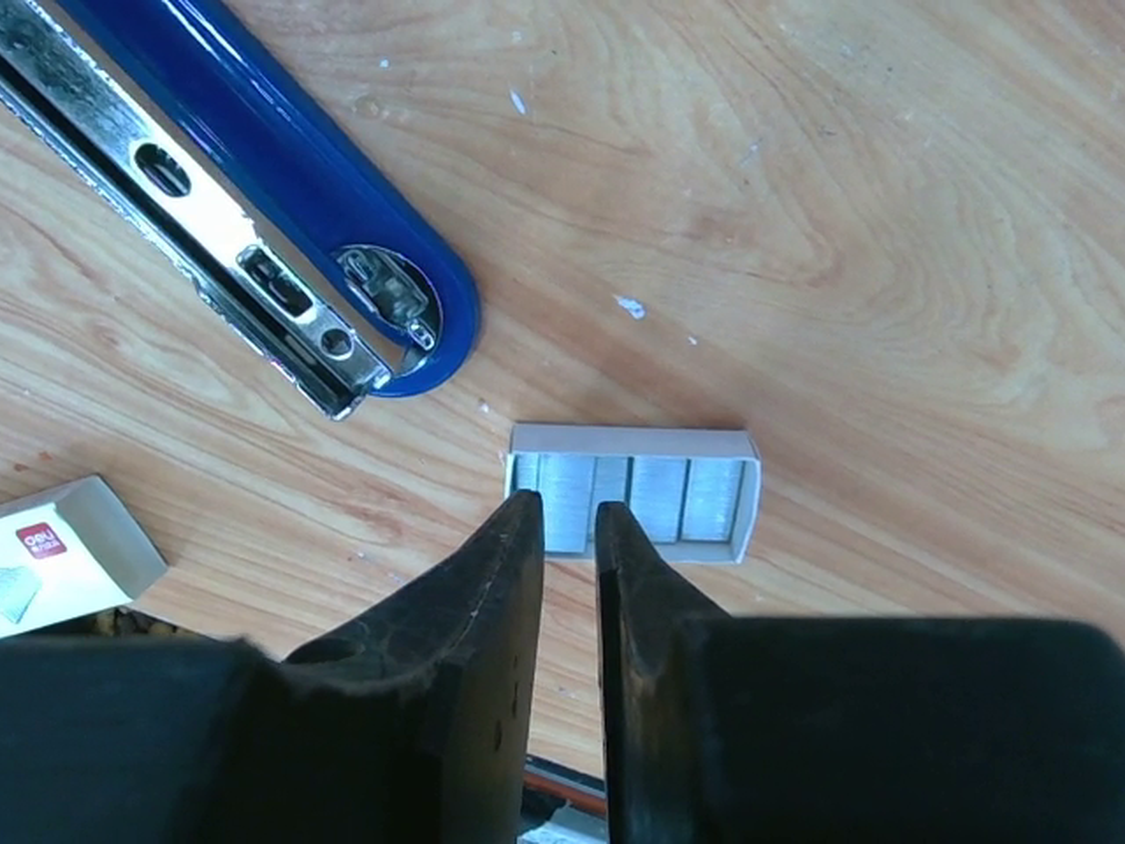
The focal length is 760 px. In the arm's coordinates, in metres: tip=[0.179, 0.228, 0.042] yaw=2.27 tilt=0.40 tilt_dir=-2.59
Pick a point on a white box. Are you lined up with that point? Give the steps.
White box: at (0, 572)
Where the gripper would land: (565, 457)
Offset right in the picture ≈ -0.128 m
Offset up in the picture ≈ -0.020 m
Picture right, in the arm's axes = (cos(yaw), sin(yaw)) = (cos(2.27), sin(2.27)) = (-0.644, 0.765)
Picture up, in the arm's axes = (-sin(yaw), cos(yaw)) = (-0.765, -0.644)
Move = offset right × picture right + offset up × picture up = -0.128 × (-0.644, 0.765) + (-0.020) × (-0.765, -0.644) = (0.098, -0.085) m
Target = tip + move = (0.179, 0.228) + (0.098, -0.085) = (0.277, 0.143) m
Length of the move = √(0.098² + (-0.085)²) = 0.130 m
Lined up (within 0.02 m)? 0.130 ≥ 0.02, so no
